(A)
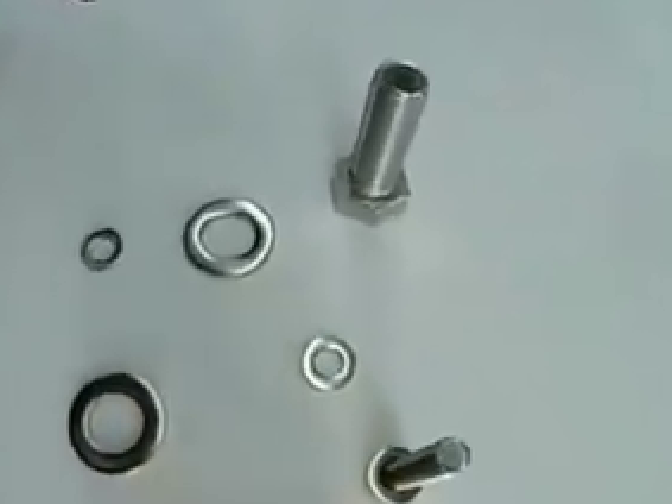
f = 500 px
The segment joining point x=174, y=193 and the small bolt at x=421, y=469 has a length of 5.8 inches.
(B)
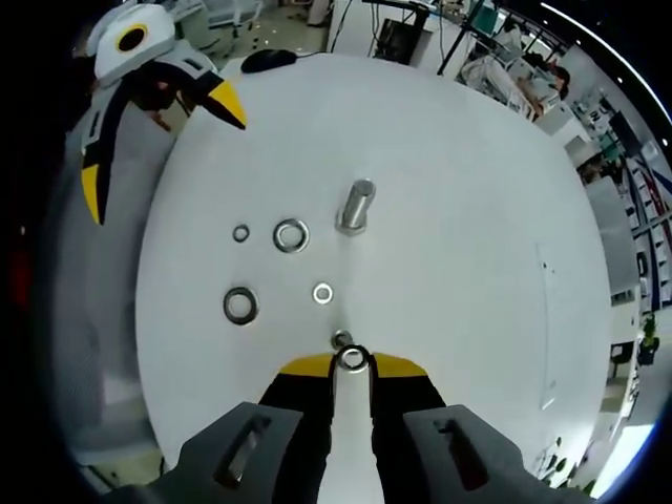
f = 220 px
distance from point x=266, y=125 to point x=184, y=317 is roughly 10.0 inches
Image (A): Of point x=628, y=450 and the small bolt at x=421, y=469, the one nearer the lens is the small bolt at x=421, y=469.
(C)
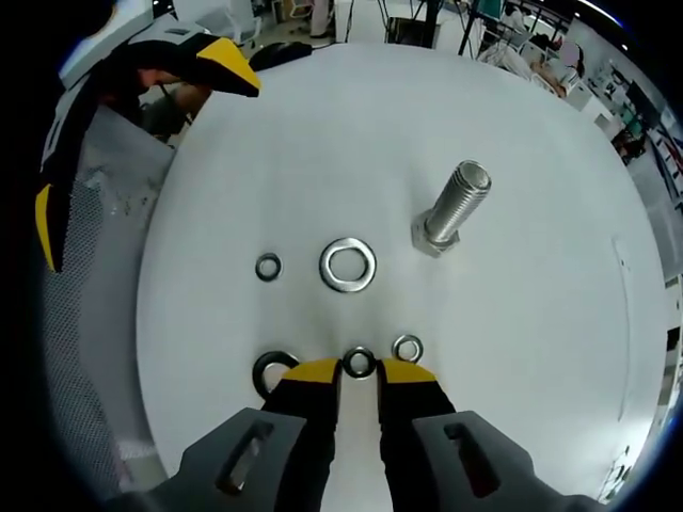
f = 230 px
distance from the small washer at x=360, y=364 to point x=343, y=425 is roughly 1.6 inches
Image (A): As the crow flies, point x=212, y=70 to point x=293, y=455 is 7.6 inches.
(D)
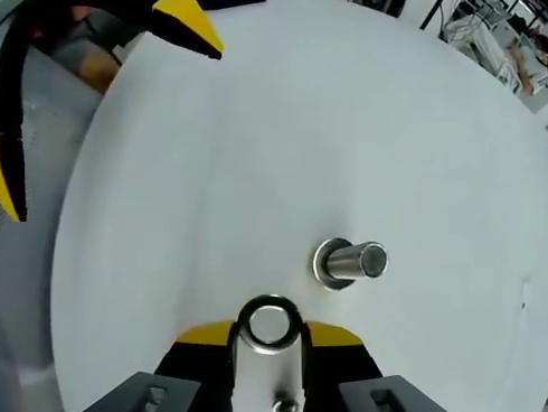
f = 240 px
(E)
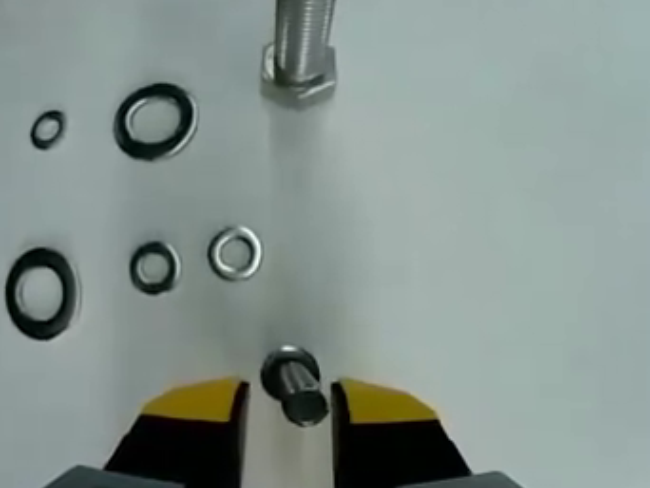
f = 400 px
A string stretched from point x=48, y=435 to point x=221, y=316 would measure 3.4 inches.
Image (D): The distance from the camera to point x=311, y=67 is 8.6 inches.
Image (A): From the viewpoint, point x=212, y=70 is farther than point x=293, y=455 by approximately 3.5 inches.
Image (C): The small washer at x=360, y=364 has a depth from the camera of 4.7 inches.
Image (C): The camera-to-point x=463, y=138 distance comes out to 7.1 inches.
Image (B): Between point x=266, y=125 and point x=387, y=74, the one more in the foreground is point x=266, y=125.
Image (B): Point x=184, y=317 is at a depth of 6.9 inches.
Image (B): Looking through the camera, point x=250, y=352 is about 7.0 inches away.
